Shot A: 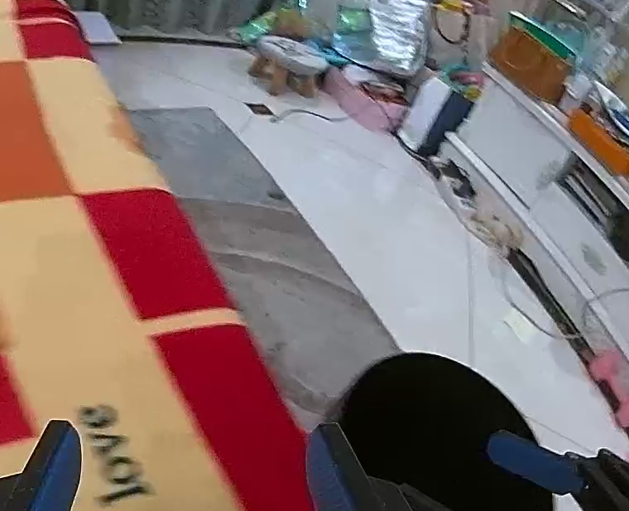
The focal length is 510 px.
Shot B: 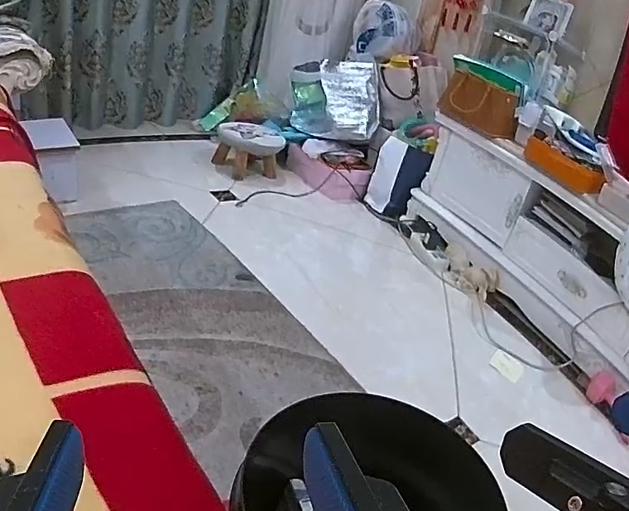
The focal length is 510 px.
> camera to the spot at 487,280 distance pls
1.65 metres
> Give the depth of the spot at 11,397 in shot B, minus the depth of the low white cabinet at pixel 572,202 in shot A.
-1.22 metres
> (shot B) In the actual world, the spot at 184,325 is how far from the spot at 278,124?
1.26 metres
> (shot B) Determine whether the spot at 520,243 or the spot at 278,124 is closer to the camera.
the spot at 520,243
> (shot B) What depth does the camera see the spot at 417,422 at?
0.39 metres
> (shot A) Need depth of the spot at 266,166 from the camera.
1.42 metres
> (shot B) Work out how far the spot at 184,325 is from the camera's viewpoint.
1.11 metres
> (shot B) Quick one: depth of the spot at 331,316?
1.31 metres
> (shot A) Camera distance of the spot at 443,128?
1.85 metres
